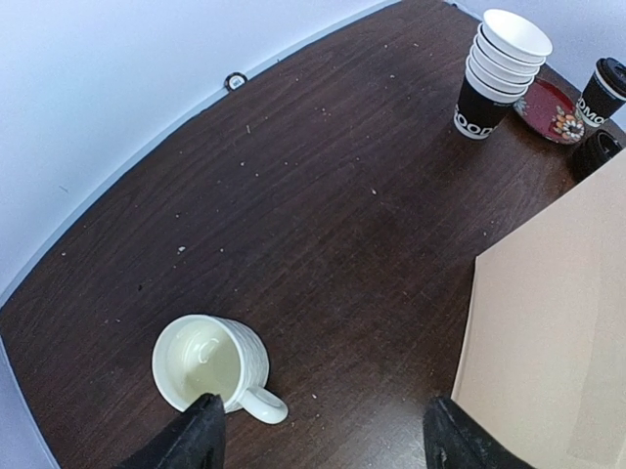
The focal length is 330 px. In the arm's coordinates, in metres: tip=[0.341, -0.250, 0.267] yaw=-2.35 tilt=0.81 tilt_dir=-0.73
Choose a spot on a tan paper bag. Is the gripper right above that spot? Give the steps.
Tan paper bag: at (542, 373)
Spot straight below the gripper: (336, 385)
Offset right in the image ≈ 0.146 m
Offset up in the image ≈ 0.001 m
Image right, in the arm's axes = (cos(yaw), sin(yaw)) = (cos(-2.35), sin(-2.35)) = (-0.703, -0.711)
Image up, in the arm's axes = (-sin(yaw), cos(yaw)) = (0.711, -0.703)
Move = offset right × image right + offset up × image up = 0.146 × (-0.703, -0.711) + 0.001 × (0.711, -0.703) = (-0.102, -0.105) m
Target = tip + move = (0.341, -0.250) + (-0.102, -0.105) = (0.239, -0.355) m
Distance to move = √((-0.102)² + (-0.105)²) = 0.146 m
Lined up (within 0.02 m)? 0.146 ≥ 0.02, so no
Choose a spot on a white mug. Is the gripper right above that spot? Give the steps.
White mug: at (205, 354)
Spot straight below the gripper: (336, 385)
Offset right in the image ≈ -0.140 m
Offset up in the image ≈ 0.026 m
Image right, in the arm's axes = (cos(yaw), sin(yaw)) = (cos(-2.35), sin(-2.35)) = (-0.703, -0.711)
Image up, in the arm's axes = (-sin(yaw), cos(yaw)) = (0.711, -0.703)
Move = offset right × image right + offset up × image up = -0.140 × (-0.703, -0.711) + 0.026 × (0.711, -0.703) = (0.117, 0.081) m
Target = tip + move = (0.341, -0.250) + (0.117, 0.081) = (0.458, -0.169) m
Distance to move = √(0.117² + 0.081²) = 0.142 m
Lined up (within 0.02 m)? 0.142 ≥ 0.02, so no
